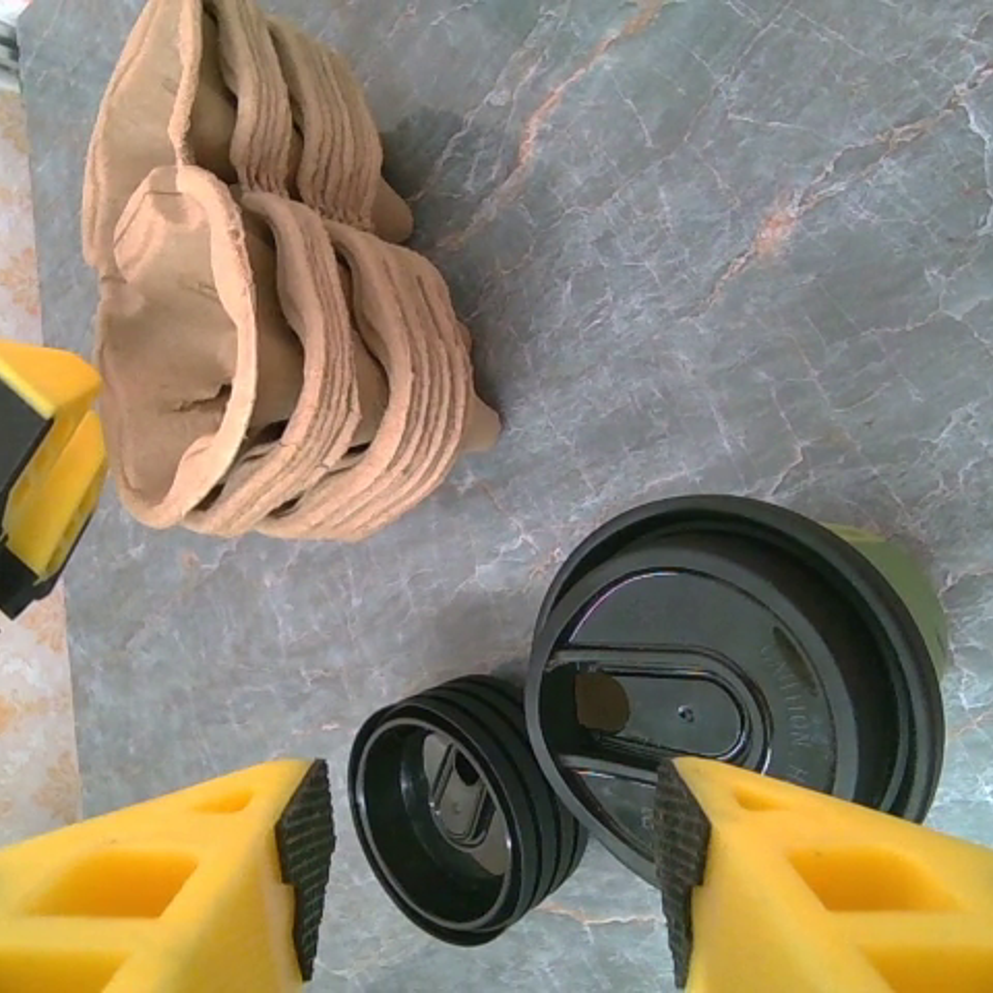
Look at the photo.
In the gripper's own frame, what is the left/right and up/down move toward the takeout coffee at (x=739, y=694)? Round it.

Right by 5 cm, down by 3 cm

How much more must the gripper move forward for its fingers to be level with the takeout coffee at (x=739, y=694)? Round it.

5 cm

